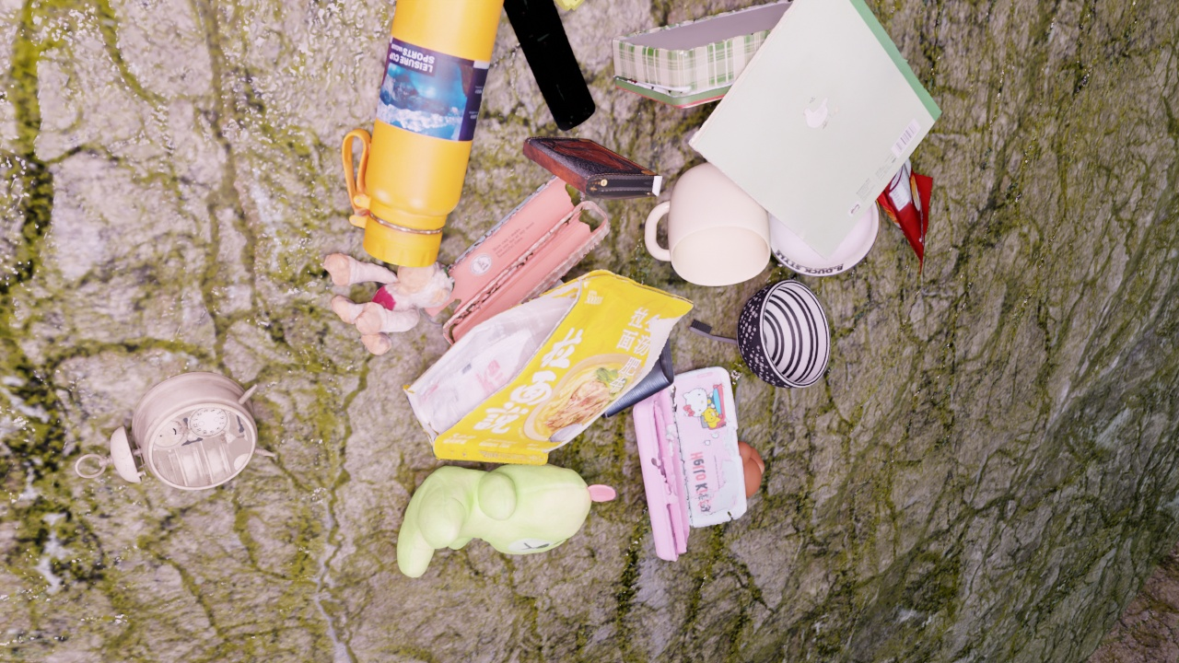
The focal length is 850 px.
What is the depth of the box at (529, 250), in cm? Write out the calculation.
Endpoints: (444, 336), (598, 204)
Actual size ≈ 18.3 cm
Size in the image = √((598 − 444)² + (336 − 204)²) = 203 px
Distance from the camera = focal length × actual size ÷ size in the image = 850 × 18.3 ÷ 203 = 76.6 cm
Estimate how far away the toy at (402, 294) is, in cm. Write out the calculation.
Endpoints: (331, 301), (449, 300)
Actual size ≈ 9.9 cm
Size in the image = √((449 − 331)² + (301 − 300)²) = 118 px
Distance from the camera = focal length × actual size ÷ size in the image = 850 × 9.9 ÷ 118 = 71.3 cm
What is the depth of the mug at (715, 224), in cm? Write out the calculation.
Endpoints: (672, 189), (765, 268)
Actual size ≈ 11.9 cm
Size in the image = √((765 − 672)² + (268 − 189)²) = 122 px
Distance from the camera = focal length × actual size ÷ size in the image = 850 × 11.9 ÷ 122 = 82.9 cm
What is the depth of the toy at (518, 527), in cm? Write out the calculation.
Endpoints: (397, 539), (615, 494)
Actual size ≈ 22.3 cm
Size in the image = √((615 − 397)² + (539 − 494)²) = 223 px
Distance from the camera = focal length × actual size ÷ size in the image = 850 × 22.3 ÷ 223 = 85.0 cm
